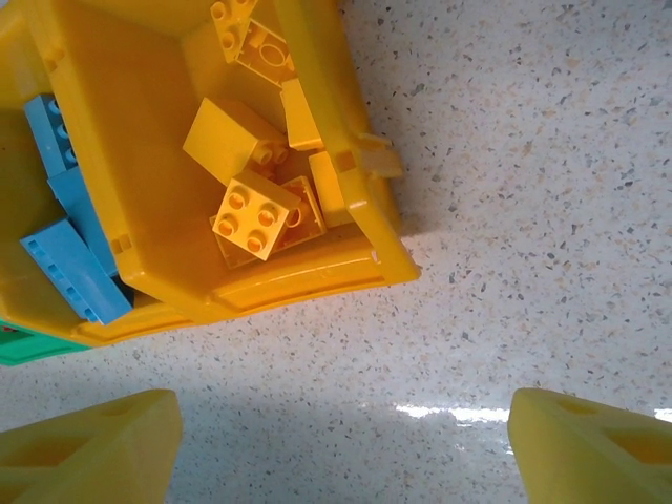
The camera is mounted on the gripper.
Quick check: is the end effector to the left of the studs-up brick near (95, 294)? Answer yes or no. -> no
Gripper needs to line up with the yellow bin near (129, 68). Right or left? -> left
From what you can see on screen, is the studs-up brick near (95, 294) up or down from the yellow bin near (129, 68)? -> down
